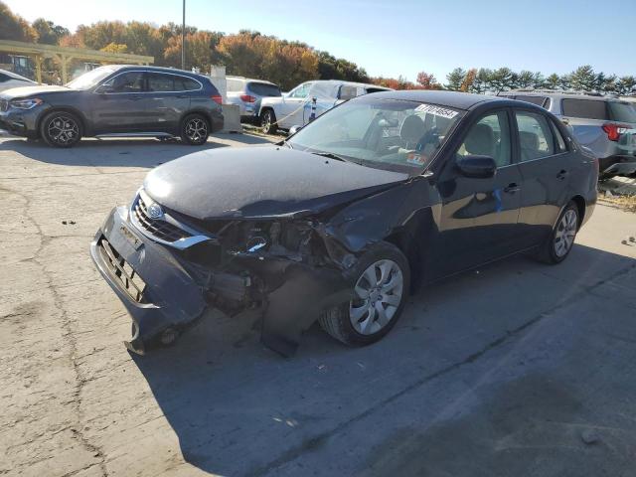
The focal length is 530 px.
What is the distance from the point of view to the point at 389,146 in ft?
14.2

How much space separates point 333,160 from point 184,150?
7723 millimetres

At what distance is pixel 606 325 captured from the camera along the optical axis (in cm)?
443

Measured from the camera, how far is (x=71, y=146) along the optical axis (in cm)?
1023

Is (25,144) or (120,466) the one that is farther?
(25,144)

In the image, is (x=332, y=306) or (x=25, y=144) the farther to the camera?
(x=25, y=144)

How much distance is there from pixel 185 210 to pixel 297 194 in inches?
27.3

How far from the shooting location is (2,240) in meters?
4.99

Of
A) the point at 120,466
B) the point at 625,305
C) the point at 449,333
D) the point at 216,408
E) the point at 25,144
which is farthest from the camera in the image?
the point at 25,144

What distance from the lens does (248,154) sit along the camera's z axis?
13.9 feet

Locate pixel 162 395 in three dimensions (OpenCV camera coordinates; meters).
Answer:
(-0.88, 0.89, 3.01)

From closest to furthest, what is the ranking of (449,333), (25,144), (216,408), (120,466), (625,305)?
1. (120,466)
2. (216,408)
3. (449,333)
4. (625,305)
5. (25,144)

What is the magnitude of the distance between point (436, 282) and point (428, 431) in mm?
1551

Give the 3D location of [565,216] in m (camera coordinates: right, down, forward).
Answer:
(2.66, -0.24, 5.70)

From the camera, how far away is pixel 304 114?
1500 centimetres

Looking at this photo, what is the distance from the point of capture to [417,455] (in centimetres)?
269

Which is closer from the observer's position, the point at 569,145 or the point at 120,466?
the point at 120,466

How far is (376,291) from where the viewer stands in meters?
3.65

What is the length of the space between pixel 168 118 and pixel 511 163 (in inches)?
333

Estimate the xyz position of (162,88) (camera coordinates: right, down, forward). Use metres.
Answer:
(-3.31, -3.18, 11.30)

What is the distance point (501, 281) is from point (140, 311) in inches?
141

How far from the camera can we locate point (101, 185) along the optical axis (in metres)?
7.42

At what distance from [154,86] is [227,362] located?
362 inches
